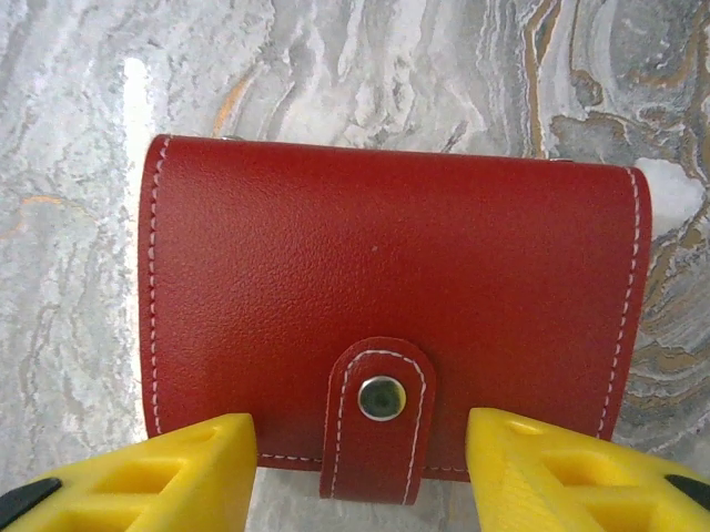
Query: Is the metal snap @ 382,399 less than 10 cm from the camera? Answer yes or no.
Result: Yes.
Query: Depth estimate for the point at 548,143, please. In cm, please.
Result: 10.9 cm.
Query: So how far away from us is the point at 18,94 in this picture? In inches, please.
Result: 4.4 in.
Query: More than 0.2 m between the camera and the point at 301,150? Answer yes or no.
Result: No.
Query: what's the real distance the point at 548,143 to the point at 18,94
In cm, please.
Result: 13.7 cm.
